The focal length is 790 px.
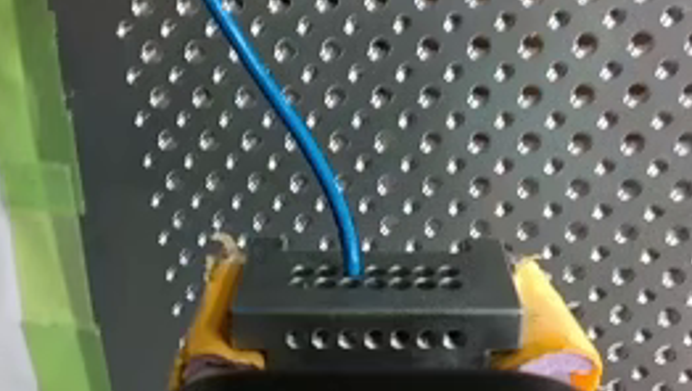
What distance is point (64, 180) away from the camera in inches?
15.11

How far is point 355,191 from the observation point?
352mm

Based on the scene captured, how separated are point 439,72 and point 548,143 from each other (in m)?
0.05

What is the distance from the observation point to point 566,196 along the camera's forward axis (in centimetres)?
33.2

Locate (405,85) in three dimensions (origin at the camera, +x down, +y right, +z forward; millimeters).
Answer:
(-45, 24, 326)

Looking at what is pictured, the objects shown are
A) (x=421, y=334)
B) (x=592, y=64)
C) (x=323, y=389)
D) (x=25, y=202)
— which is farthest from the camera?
(x=25, y=202)

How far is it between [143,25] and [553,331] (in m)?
0.27

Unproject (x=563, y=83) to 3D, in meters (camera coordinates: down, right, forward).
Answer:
(-0.044, 0.086, 0.311)

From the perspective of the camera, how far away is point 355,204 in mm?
355

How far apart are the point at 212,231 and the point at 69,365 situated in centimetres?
12.8

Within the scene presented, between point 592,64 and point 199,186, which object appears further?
point 199,186

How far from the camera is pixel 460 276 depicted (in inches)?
4.68

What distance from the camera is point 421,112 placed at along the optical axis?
12.95 inches

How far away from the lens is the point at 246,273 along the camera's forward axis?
0.12m

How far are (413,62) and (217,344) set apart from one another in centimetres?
22.3

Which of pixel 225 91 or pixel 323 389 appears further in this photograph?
pixel 225 91

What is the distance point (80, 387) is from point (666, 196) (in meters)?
0.32

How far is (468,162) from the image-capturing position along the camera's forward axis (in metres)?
0.33

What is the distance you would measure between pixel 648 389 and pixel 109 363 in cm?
27.2

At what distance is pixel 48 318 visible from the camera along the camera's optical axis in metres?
0.42

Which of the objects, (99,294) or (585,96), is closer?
(585,96)

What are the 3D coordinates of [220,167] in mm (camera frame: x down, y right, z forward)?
(-13, -57, 362)

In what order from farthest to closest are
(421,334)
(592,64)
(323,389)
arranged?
(592,64) > (421,334) > (323,389)
